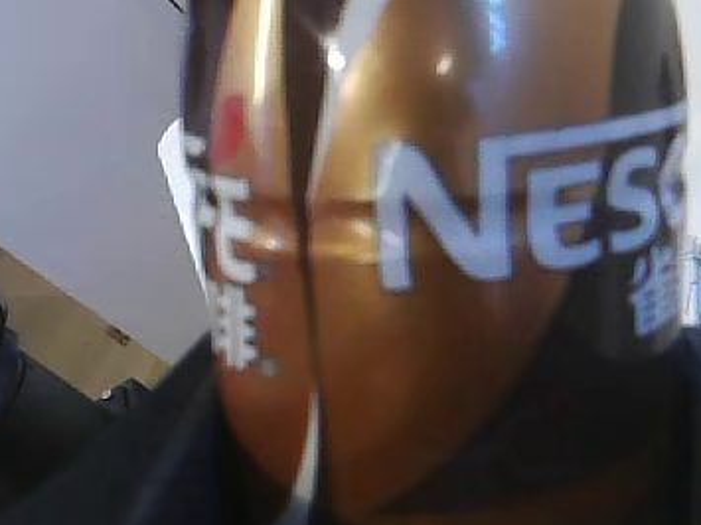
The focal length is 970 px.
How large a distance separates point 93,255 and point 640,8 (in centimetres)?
145.5

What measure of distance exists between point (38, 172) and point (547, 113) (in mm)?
1362

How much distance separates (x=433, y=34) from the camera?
0.267ft

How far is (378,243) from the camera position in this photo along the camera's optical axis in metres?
0.086

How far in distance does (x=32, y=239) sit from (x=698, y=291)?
113.7cm

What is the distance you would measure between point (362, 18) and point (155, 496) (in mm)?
43

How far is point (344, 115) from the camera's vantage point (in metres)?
0.084

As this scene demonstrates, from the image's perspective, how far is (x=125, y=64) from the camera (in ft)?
4.276

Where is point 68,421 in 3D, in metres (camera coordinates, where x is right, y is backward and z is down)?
(-0.161, -0.601, 0.090)

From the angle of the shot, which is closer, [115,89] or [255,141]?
[255,141]

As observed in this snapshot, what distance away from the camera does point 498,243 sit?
0.282 feet

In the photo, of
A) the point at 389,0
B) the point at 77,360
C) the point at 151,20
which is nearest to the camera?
the point at 389,0

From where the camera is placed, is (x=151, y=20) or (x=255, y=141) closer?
(x=255, y=141)

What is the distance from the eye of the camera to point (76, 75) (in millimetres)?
1295

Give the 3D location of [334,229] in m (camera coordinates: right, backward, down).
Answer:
(-0.001, -0.087, -0.003)

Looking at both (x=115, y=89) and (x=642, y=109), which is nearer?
(x=642, y=109)

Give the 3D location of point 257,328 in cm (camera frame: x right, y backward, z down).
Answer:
(-0.9, -9.5, 0.6)

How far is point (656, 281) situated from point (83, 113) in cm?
131.1

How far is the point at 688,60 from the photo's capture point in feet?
1.891

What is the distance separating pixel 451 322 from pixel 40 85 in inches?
50.75

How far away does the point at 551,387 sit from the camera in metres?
0.091

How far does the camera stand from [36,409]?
585 millimetres

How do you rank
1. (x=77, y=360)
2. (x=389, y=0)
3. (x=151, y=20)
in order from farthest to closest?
(x=77, y=360)
(x=151, y=20)
(x=389, y=0)
